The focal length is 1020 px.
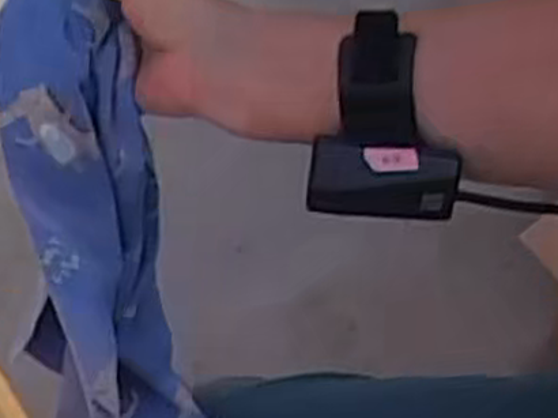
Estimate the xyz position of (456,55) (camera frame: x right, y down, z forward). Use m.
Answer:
(0.082, -0.070, 0.471)

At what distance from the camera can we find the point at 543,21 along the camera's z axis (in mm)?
465

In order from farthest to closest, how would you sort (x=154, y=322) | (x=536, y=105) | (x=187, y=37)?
(x=154, y=322)
(x=187, y=37)
(x=536, y=105)

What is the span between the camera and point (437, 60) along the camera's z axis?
472 millimetres

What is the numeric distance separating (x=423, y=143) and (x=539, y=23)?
7.4cm

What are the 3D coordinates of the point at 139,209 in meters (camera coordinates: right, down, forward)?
(-0.077, 0.000, 0.563)

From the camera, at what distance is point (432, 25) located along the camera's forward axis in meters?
0.48

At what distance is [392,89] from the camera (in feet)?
1.55

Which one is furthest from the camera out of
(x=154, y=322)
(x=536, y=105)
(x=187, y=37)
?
(x=154, y=322)

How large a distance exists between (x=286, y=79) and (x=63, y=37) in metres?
0.12

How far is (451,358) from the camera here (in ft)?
3.66

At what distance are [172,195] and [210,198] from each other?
0.123 feet

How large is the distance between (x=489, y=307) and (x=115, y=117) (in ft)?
2.10

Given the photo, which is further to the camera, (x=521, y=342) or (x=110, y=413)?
(x=521, y=342)

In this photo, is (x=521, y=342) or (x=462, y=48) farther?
(x=521, y=342)

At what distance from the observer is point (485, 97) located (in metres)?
0.47

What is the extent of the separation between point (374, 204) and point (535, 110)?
84 mm

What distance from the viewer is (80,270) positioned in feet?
1.76

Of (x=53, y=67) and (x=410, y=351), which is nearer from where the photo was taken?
(x=53, y=67)

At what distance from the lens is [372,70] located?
1.547ft

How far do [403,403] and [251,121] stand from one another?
19.7 cm

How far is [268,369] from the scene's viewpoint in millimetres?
1137

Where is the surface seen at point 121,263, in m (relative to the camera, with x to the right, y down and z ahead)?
(-0.086, 0.030, 0.554)
